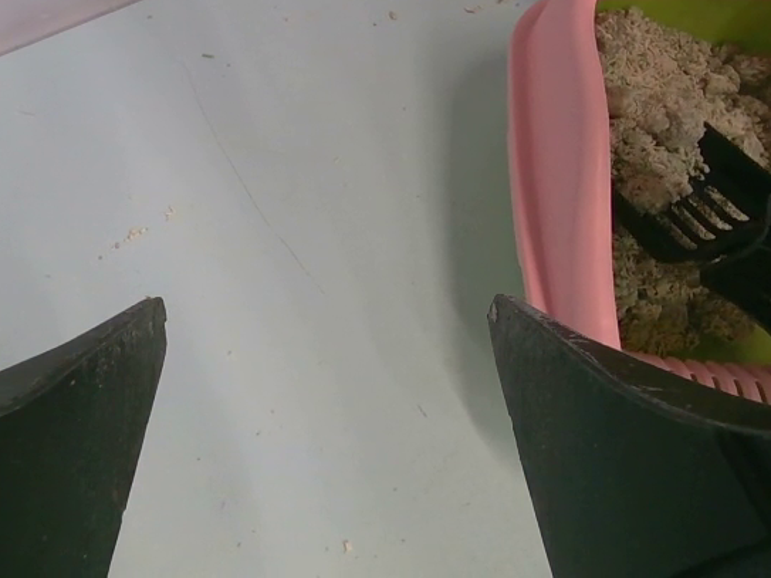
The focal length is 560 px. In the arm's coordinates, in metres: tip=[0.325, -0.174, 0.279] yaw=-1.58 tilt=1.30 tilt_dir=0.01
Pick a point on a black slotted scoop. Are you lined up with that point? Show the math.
Black slotted scoop: at (726, 229)
Spot straight below the gripper: (352, 418)
Gap right in the picture ~ 0.260 m
Gap up in the picture ~ 0.114 m
Picture right, in the arm's axes = (cos(yaw), sin(yaw)) = (cos(-1.58), sin(-1.58)) = (-0.009, -1.000)
Picture up, in the arm's axes = (-sin(yaw), cos(yaw)) = (1.000, -0.009)
Move = gap right * picture right + gap up * picture up = 0.260 * (-0.009, -1.000) + 0.114 * (1.000, -0.009) = (0.112, -0.261) m
Target = tip + move = (0.325, -0.174) + (0.112, -0.261) = (0.437, -0.435) m
Distance to move = sqrt(0.112**2 + (-0.261)**2) = 0.284 m
Lined up (within 0.02 m)? 0.284 >= 0.02, so no
